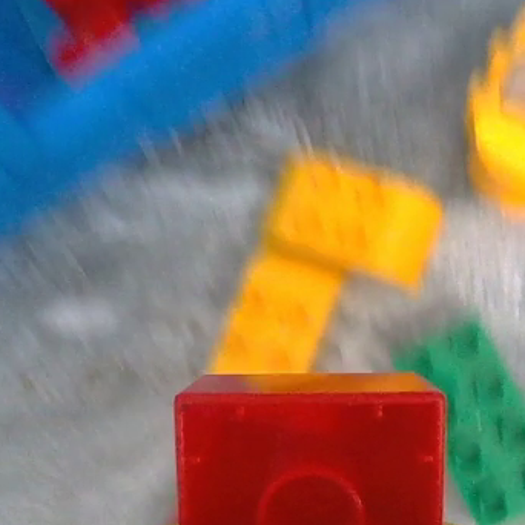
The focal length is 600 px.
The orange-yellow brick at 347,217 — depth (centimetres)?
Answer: 20.6 cm.
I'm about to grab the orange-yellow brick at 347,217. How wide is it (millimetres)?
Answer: Something like 35 mm.
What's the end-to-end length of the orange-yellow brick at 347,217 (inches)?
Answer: It's about 2.3 in long.
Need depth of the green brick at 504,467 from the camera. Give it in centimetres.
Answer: It's 18.8 cm away.
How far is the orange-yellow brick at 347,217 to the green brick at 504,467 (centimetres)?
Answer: Best guess: 9.6 cm.
